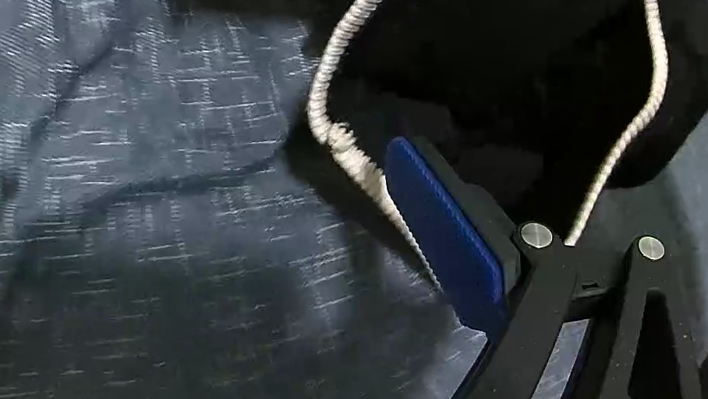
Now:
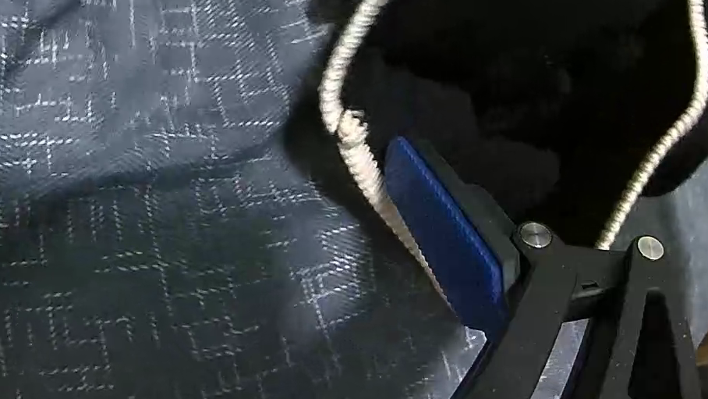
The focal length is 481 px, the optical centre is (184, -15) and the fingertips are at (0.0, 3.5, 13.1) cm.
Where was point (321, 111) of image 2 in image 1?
[310, 126]
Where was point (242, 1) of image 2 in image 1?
[246, 42]
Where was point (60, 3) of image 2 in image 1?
[96, 51]
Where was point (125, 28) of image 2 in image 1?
[149, 69]
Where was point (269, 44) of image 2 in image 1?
[270, 77]
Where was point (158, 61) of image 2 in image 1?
[177, 95]
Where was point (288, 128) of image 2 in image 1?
[289, 145]
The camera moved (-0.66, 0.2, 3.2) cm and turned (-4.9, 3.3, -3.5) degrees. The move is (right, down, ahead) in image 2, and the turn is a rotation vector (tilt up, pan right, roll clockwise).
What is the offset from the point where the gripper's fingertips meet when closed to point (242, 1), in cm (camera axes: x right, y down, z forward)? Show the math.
In image 1: (246, 42)
Lens distortion: small
With the camera's turn undone = (246, 42) rotated by (4.9, -3.3, 3.5) degrees = (215, 3)
Parallax in x = 215 - 242 = -27 px
Pixels from centre = 215 - 184 = 31 px
Depth = (focal length · move right - pixels from centre · move ahead) / parallax = (481 · (-0.66) - 31 · 3.2) / (-27) = (-317.46 - 99.2) / (-27) = -416.66 / (-27) = 15.4 cm
Right of the camera = (x - centre x) · depth / focal length = (242 - 184) · 15.4 / 481 = 1.9 cm
Down from the camera = (y - centre y) · depth / focal length = (1 - (-15)) · 15.4 / 481 = 0.5 cm
From the fingertips = (right, down, depth) - fingertips = (1.9, 0.5, 15.4) - (0.0, 3.5, 13.1) = (1.9, -3.0, 2.3) cm
If I closed now, would that point be between the fingertips? no
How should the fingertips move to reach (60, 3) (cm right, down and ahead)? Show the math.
In image 1: (96, 51)
Lens distortion: small
With the camera's turn undone = (96, 51) rotated by (4.9, -3.3, 3.5) degrees = (65, 4)
Parallax in x = 65 - 60 = 5 px, too small to triangulate
Depth ≈ 13.6 cm
Right of the camera = (x - centre x) · depth / focal length = (60 - 184) · 13.6 / 481 = -3.5 cm
Down from the camera = (y - centre y) · depth / focal length = (3 - (-15)) · 13.6 / 481 = 0.5 cm
From the fingertips = (right, down, depth) - fingertips = (-3.5, 0.5, 13.6) - (0.0, 3.5, 13.1) = (-3.5, -3.0, 0.5) cm
If I closed now, would that point be between the fingertips? no
